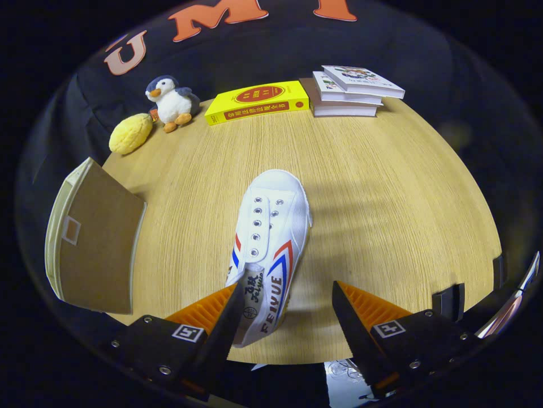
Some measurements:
0.5 meters: is the spot at [139, 209] farther than that from the camera? Reply YES or NO.
Answer:
NO
Report the depth value at the spot at [180, 216]. (in m)
Answer:
0.283 meters
What's the distance to the spot at [218, 185] from the camera position in m?
Answer:
0.303 meters
